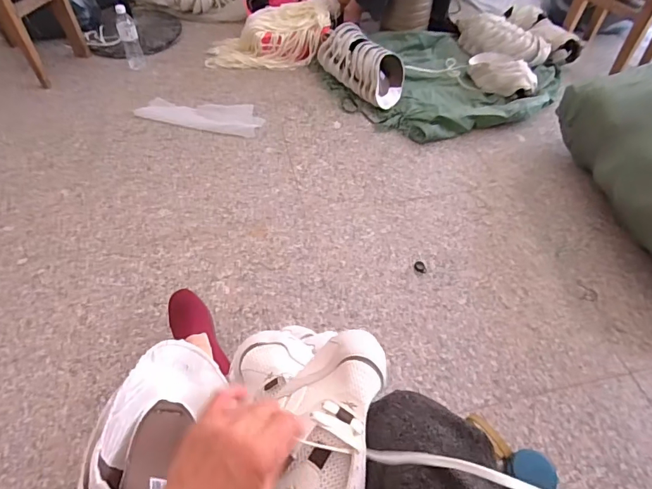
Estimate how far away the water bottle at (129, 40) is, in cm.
154.2
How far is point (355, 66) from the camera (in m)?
1.52
